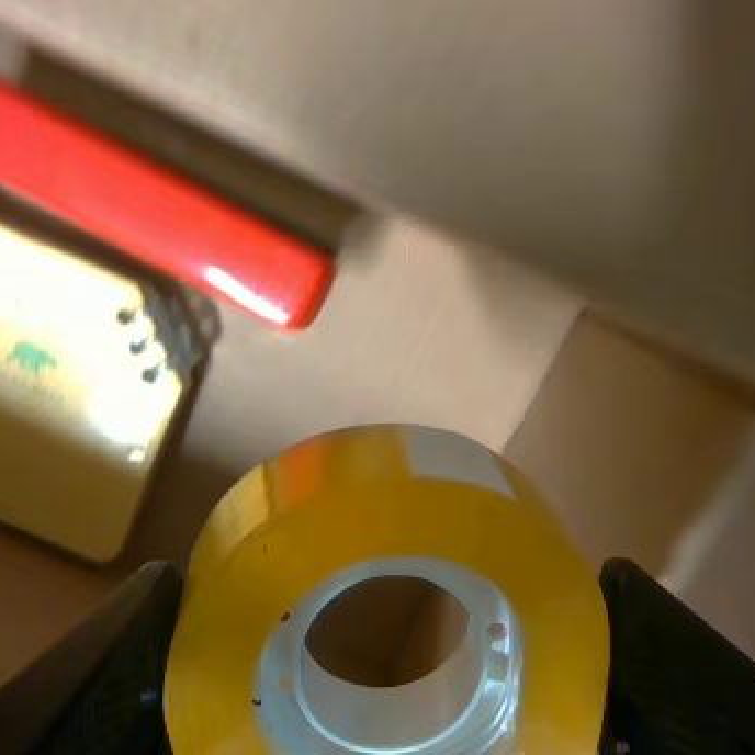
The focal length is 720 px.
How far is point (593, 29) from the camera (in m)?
0.098
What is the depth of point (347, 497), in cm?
7.8
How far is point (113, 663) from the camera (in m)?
0.071
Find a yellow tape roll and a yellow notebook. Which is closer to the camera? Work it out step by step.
Yellow tape roll: pixel (387, 501), depth ≈ 7.9 cm
Yellow notebook: pixel (29, 389), depth ≈ 19.5 cm
Depths: 7.9 < 19.5
Closer to the camera: yellow tape roll
